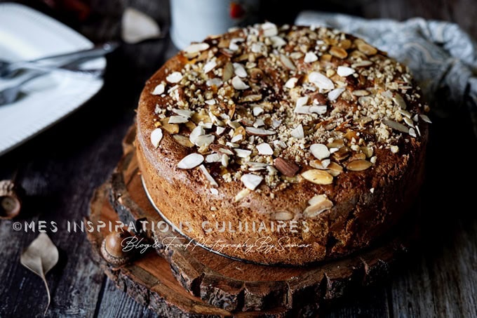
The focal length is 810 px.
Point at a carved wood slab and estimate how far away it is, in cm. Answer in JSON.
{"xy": [245, 275], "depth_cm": 53.6}
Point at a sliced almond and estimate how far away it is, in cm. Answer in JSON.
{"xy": [259, 131], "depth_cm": 53.7}
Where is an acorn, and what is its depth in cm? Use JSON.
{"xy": [116, 248], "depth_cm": 55.9}
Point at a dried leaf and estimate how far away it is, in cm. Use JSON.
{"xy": [41, 259], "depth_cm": 59.7}
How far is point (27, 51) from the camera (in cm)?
76.0
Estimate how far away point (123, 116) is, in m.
0.722
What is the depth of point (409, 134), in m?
0.539
